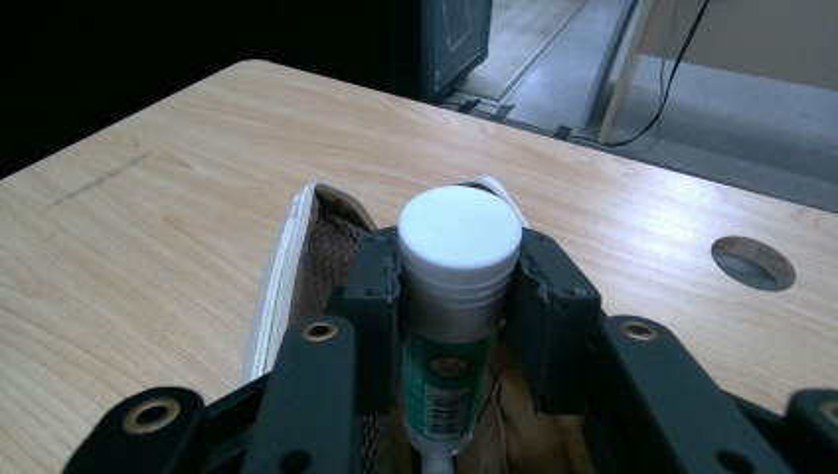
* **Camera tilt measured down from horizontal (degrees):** 46
